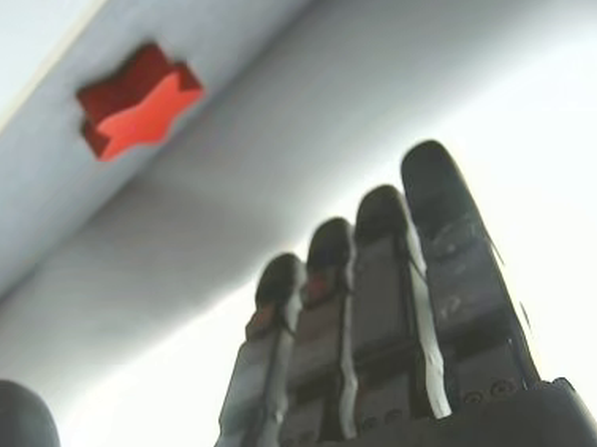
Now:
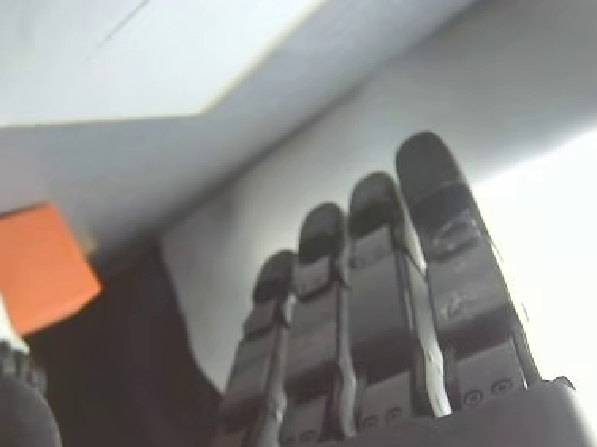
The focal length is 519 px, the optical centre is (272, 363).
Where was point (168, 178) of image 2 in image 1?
out of view
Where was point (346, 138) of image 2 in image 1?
[37, 312]
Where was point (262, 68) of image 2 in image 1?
out of view
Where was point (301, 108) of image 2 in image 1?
out of view
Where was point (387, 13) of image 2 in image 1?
[9, 230]
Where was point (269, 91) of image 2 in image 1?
out of view
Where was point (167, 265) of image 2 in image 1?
out of view
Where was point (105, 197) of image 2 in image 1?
out of view
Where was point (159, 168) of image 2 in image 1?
out of view
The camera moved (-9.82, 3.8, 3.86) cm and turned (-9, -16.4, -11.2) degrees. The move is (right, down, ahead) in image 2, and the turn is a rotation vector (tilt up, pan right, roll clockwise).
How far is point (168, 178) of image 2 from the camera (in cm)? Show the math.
Same point in image 1: out of view, so can't triangulate
Depth ≈ 36.2 cm
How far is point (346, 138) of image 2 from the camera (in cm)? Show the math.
Same point in image 1: (37, 312)
Lens distortion: small
Without the rotation = (37, 312) rotated by (9, 16.4, 11.2) degrees = (215, 206)
Disparity in x = 215 - 346 = -131 px
Pixels from centre = 215 - 272 = -57 px
Depth = (focal length · move right - pixels from centre · move ahead) / disparity = (519 · (-9.82) - (-57) · 3.86) / (-131) = (-5096.58 - (-220.02)) / (-131) = -4876.56 / (-131) = 37.2 cm
